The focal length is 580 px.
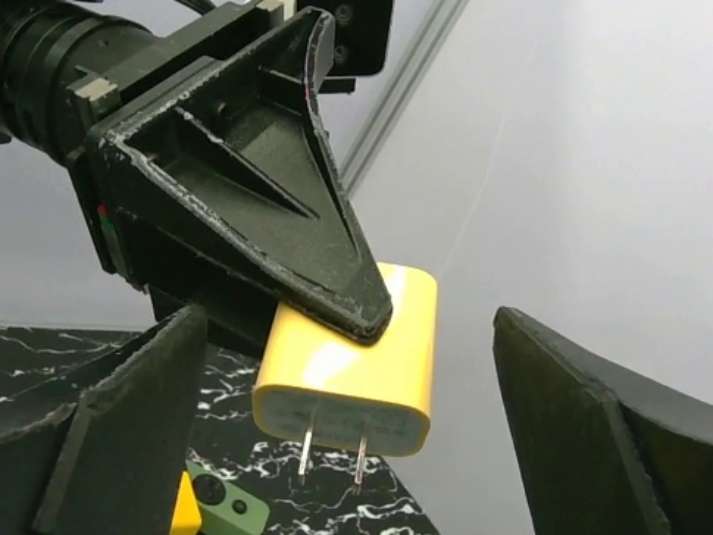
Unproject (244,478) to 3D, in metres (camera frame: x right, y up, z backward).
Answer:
(-0.127, -0.238, -0.657)

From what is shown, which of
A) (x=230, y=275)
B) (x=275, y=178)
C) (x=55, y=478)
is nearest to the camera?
(x=55, y=478)

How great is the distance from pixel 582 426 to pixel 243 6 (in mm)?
167

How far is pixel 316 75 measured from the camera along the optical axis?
0.609 feet

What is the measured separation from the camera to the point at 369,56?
0.822 feet

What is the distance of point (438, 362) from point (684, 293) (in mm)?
313

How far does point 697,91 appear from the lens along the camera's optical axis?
1.960 feet

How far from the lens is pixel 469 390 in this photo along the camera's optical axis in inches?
29.36

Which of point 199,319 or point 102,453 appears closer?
point 102,453

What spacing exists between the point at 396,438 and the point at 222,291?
74mm

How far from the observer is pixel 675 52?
2.017 ft

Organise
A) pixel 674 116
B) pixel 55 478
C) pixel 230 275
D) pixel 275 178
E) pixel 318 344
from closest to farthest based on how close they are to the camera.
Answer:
pixel 55 478 → pixel 318 344 → pixel 275 178 → pixel 230 275 → pixel 674 116

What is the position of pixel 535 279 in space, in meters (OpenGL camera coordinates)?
(0.217, -0.015, -0.700)

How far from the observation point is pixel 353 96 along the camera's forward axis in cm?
83.1

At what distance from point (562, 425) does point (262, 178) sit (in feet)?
0.311

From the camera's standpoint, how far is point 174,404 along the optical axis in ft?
0.407

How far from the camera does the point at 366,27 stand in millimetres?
238

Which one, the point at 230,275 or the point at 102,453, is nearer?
the point at 102,453

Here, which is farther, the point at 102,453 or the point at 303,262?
the point at 303,262

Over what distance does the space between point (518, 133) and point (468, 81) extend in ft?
0.378

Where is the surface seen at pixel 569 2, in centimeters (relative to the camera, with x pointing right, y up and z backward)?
(26.4, 32.9, -70.0)

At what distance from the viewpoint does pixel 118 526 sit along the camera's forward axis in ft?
0.315

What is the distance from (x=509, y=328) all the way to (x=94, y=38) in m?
0.161
